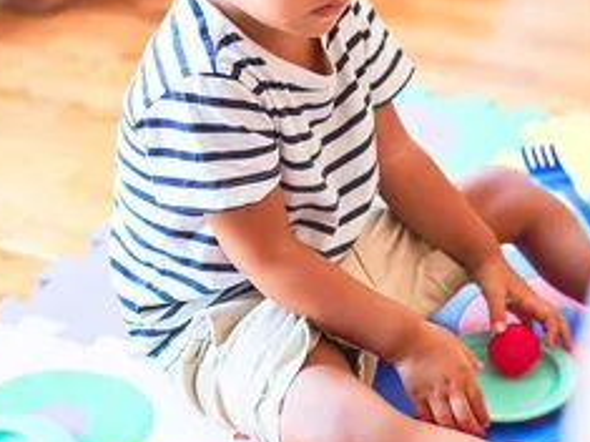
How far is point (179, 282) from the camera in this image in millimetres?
1111

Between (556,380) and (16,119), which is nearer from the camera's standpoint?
(556,380)

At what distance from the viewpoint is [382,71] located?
116 cm

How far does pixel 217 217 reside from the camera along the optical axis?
105cm

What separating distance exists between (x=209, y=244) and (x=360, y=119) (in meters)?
0.15

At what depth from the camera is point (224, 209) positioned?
1.03 meters

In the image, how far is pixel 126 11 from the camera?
1.95 meters

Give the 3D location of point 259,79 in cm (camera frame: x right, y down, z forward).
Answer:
(-2, -10, 104)

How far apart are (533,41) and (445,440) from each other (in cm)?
91

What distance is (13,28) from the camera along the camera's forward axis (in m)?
1.90

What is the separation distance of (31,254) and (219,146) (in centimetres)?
42

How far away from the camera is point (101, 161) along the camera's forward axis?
1555 mm

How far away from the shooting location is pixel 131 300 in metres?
1.14

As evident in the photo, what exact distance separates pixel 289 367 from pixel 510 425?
0.60 ft

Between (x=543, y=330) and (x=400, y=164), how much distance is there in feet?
0.59

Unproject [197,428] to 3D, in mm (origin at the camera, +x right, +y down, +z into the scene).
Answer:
(-73, 156, 1149)

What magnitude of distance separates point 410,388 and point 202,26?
29 centimetres

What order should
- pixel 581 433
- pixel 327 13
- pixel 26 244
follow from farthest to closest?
pixel 26 244 > pixel 327 13 > pixel 581 433

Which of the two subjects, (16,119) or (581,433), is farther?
(16,119)

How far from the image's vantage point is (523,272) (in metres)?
1.33

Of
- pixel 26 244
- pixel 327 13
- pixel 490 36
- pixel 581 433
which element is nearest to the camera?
pixel 581 433

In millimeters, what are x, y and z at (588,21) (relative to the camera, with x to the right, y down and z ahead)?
(375, -256, 1884)

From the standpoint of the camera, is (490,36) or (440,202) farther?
(490,36)
